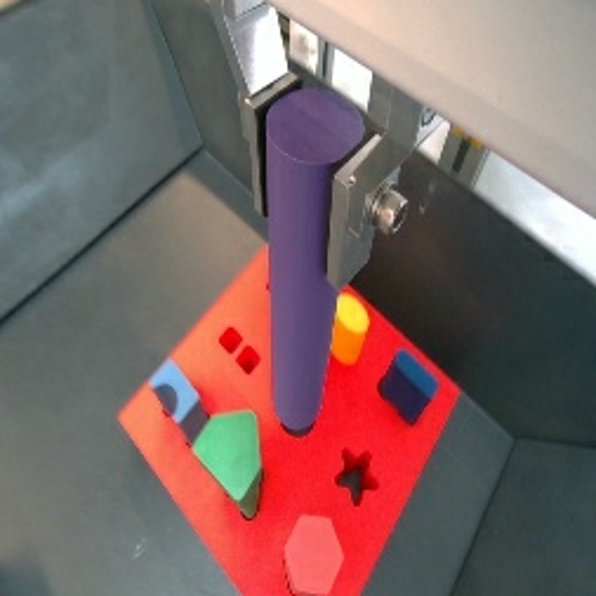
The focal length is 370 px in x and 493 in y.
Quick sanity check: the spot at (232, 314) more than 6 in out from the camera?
yes
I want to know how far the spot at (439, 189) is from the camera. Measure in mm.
Estimated at 345 mm.
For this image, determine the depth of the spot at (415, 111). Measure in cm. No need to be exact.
10 cm from the camera.
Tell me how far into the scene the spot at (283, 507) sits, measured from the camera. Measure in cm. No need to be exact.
About 31 cm from the camera.
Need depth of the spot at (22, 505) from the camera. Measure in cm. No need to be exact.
35 cm, roughly.
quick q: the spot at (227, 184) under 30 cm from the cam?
no
